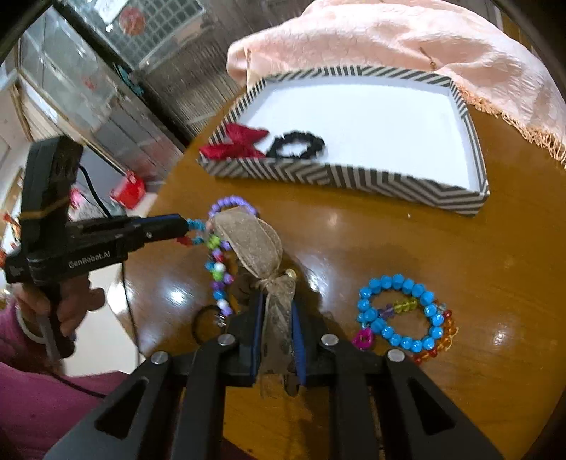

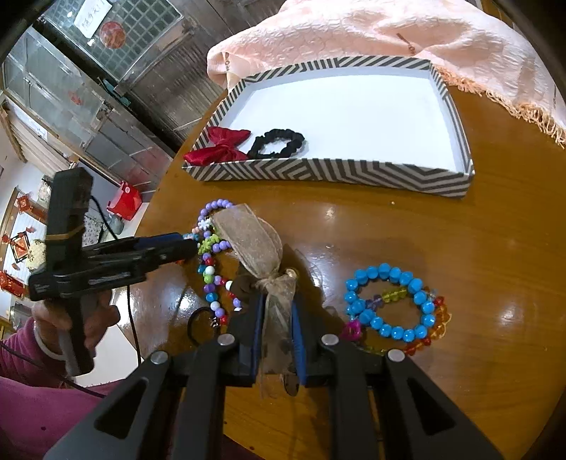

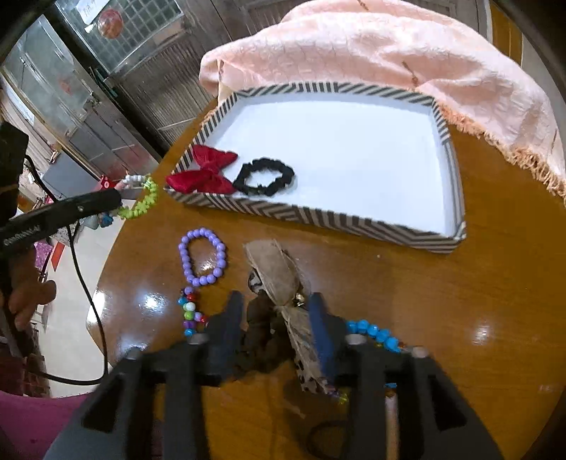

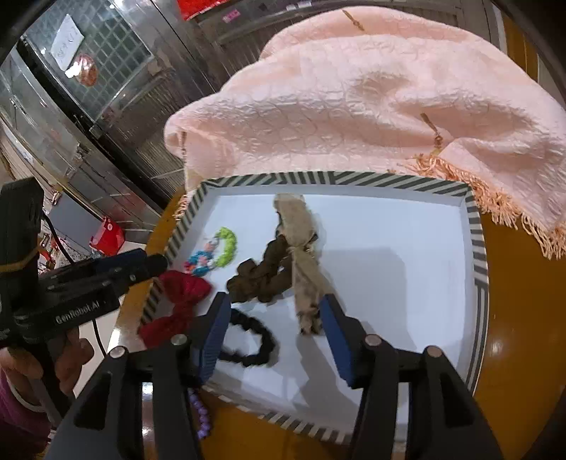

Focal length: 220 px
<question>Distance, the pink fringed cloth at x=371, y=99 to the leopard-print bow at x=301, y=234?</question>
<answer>18.2 centimeters.</answer>
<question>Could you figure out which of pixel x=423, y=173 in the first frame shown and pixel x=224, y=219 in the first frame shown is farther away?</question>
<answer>Pixel x=423, y=173 in the first frame shown.</answer>
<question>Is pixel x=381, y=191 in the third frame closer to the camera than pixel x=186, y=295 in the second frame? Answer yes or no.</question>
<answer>Yes.</answer>
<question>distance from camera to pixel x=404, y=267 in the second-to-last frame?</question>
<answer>16.4 centimeters.</answer>
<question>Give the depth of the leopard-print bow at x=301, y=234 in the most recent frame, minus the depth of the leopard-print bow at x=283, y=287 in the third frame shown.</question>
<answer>5.6 centimeters.</answer>
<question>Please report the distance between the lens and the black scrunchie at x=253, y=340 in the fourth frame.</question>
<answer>19.1 centimeters.</answer>
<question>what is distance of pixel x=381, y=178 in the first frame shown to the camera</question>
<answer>15.9 centimeters.</answer>
